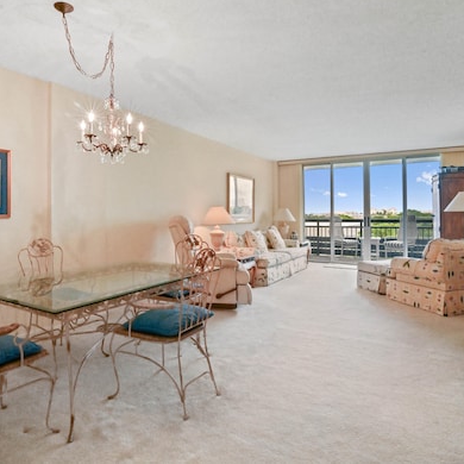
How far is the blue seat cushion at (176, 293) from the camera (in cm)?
286.1
